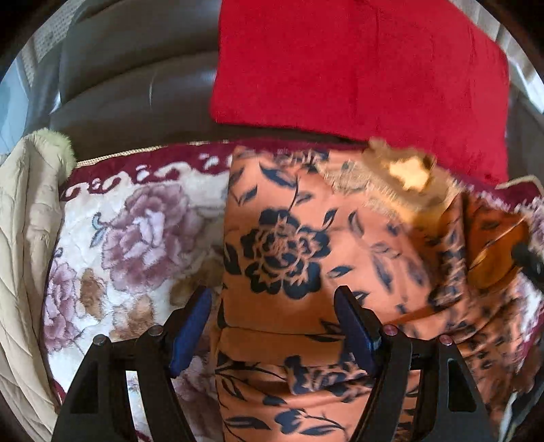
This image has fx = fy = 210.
Query: How far away from the viewer does the orange floral garment at (x=282, y=245) sit? (Unit: meters)
Result: Depth: 0.152 m.
Query: What's the camera depth reading for point (x=226, y=237)? (Unit: meters)
Result: It's roughly 0.153 m from the lens.
Query: Checking: how far is the floral blanket at (x=136, y=231) from my camera right now? (Unit: meters)
Result: 0.198 m or so.
Query: Give the depth of point (x=286, y=126) relative to the camera. (Unit: meters)
Result: It's about 0.293 m away.
Query: Estimate the distance that separates the floral blanket at (x=136, y=231) and the red cushion at (x=357, y=68). (Unit: meters)
Result: About 0.404 m apart.
Query: Along the viewing direction, how far away is the red cushion at (x=357, y=68)? (Unit: meters)
Result: 0.244 m from the camera.
Query: is point (x=404, y=83) more distant from the lens than point (x=417, y=139)
Result: no
Query: Depth estimate for point (x=370, y=115), please. (Unit: meters)
Result: I'd say 0.286 m.
